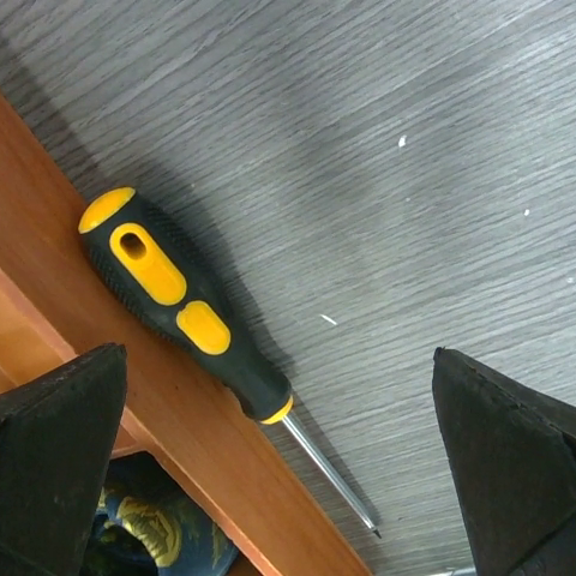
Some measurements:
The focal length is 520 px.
How far the fingers are from the screwdriver? Don't use digits.
Five centimetres.
